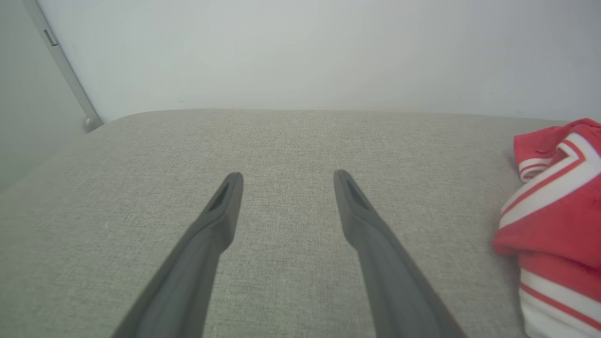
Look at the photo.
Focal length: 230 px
Can you tell how far the spot at pixel 146,209 is from the camera? Roughly is fine. Write numbers in words.
Twenty centimetres

I need to know which is nearer the camera, the spot at pixel 307,49 or the spot at pixel 261,265.
The spot at pixel 261,265

I'd like the distance from the camera to the spot at pixel 324,97. Roughly is fine. Write numbers in words.
Fifty-five centimetres

